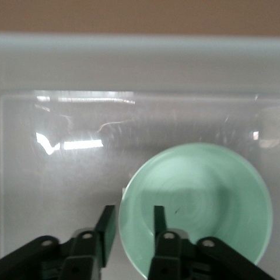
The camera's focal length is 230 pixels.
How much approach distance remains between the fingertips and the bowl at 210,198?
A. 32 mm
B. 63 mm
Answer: B
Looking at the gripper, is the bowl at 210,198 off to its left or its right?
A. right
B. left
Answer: A
